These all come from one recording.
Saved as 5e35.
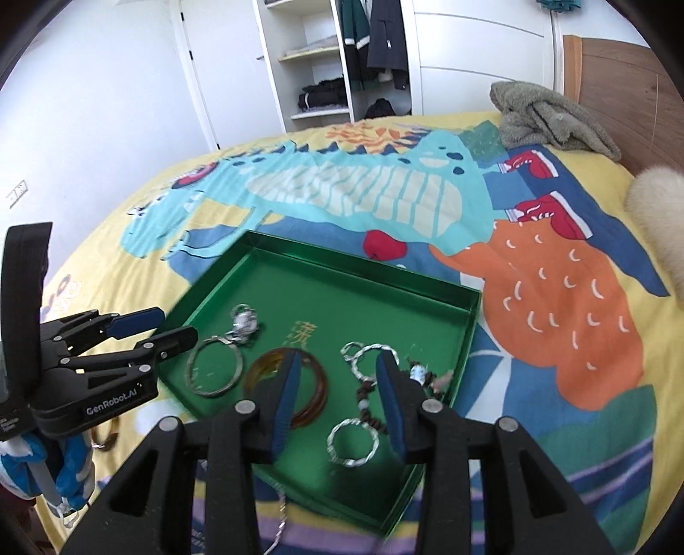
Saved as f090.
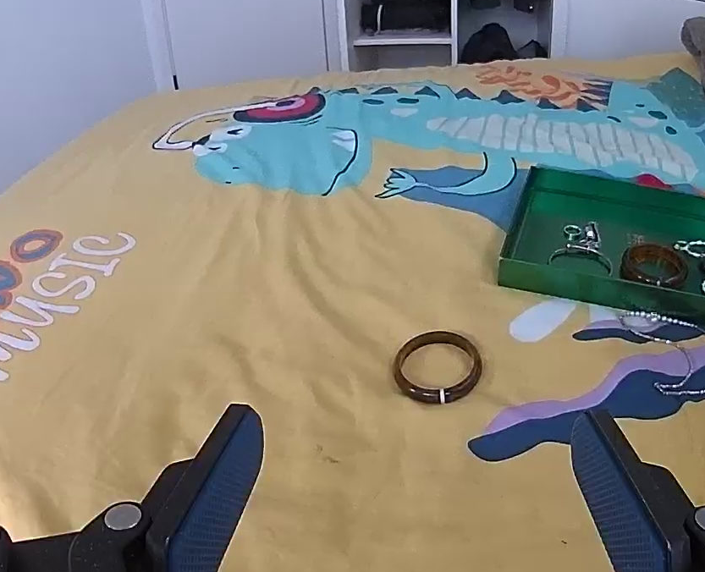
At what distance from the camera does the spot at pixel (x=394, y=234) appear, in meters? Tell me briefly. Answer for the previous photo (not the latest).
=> 0.314 meters, roughly.
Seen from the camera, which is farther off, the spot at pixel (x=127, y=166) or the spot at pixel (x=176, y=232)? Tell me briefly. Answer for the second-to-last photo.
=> The spot at pixel (x=127, y=166), I'd say.
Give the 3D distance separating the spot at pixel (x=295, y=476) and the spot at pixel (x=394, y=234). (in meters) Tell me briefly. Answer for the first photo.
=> Close to 0.281 meters.
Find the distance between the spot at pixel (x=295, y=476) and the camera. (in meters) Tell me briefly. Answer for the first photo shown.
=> The spot at pixel (x=295, y=476) sits about 0.167 meters away.
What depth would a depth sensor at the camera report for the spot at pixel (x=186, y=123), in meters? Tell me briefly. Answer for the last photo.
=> It's about 1.047 meters away.
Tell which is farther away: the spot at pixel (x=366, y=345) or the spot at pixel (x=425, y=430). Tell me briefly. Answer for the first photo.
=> The more distant is the spot at pixel (x=366, y=345).
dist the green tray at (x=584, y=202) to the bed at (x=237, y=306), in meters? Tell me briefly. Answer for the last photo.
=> 0.444 meters
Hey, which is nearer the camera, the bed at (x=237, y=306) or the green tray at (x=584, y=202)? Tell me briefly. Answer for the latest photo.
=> The bed is closer.
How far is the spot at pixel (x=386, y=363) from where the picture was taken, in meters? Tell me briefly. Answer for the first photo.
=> 0.112 meters.
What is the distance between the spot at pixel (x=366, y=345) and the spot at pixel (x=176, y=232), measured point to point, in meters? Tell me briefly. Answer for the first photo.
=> roughly 0.447 meters
